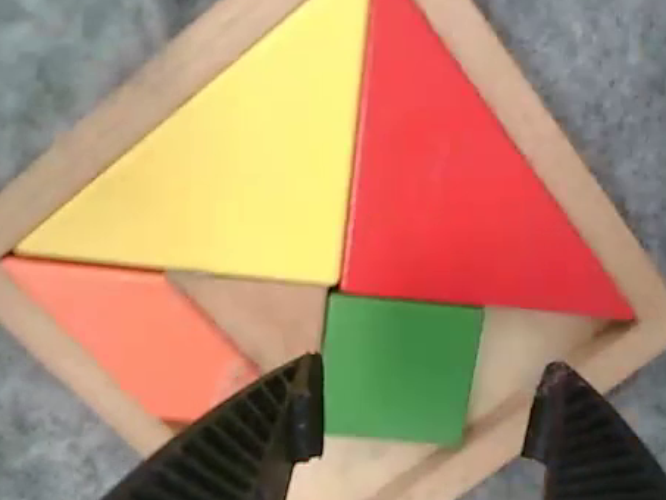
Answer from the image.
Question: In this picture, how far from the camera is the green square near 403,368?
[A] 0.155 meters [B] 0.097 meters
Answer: A

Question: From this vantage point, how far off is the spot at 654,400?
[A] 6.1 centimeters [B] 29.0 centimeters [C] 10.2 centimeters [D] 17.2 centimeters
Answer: D

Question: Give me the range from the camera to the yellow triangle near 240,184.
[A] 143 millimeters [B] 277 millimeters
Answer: A

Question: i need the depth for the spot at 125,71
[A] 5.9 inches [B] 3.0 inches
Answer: A

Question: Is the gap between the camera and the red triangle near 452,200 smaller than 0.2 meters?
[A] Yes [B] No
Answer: A

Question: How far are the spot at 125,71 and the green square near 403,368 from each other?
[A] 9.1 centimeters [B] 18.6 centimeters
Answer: A

